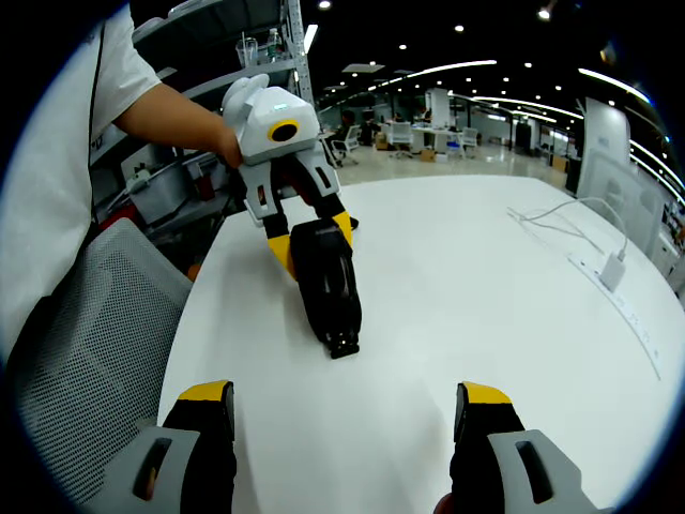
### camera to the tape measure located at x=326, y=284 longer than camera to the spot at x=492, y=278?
no

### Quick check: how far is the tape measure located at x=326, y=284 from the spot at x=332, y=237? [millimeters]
38 millimeters

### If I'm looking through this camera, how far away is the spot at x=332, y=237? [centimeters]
18.0 centimeters

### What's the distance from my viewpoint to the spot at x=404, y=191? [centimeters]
46.9 centimeters

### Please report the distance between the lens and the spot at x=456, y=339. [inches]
6.8 inches

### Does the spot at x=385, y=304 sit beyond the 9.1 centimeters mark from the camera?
yes

